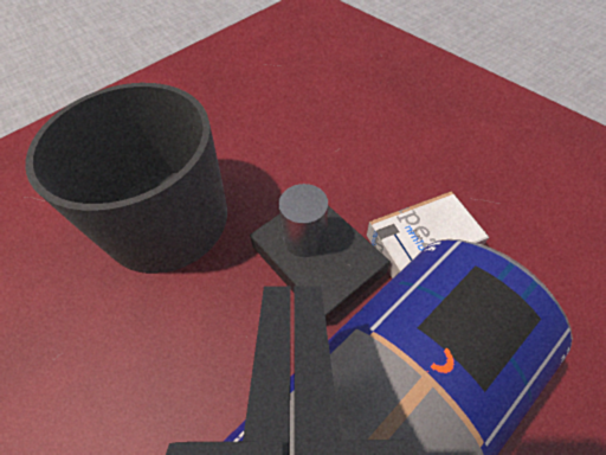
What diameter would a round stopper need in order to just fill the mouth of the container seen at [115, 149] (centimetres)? 7.6
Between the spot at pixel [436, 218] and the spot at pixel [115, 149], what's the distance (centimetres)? 18.6
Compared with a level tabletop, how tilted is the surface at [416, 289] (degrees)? 38
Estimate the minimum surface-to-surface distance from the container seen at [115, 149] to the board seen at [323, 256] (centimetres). 2.0
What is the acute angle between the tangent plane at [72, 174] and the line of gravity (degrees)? 4
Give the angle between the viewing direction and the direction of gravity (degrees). 34
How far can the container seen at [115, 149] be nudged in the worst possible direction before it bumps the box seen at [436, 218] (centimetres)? 8.2
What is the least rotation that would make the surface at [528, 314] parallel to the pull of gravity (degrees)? 69
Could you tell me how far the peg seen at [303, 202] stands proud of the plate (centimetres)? 3.2
